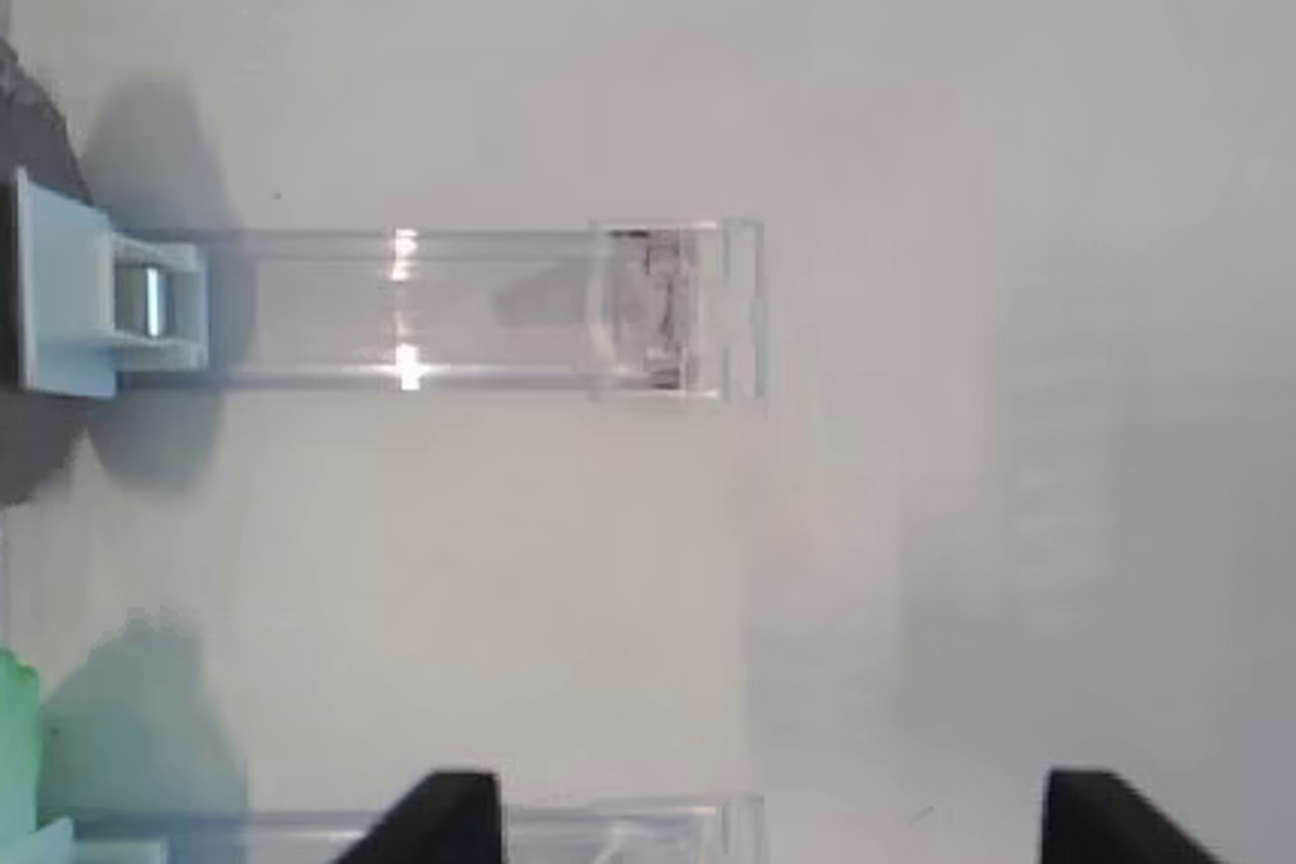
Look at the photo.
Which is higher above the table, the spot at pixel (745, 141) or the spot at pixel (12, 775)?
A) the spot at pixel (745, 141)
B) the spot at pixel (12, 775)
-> B
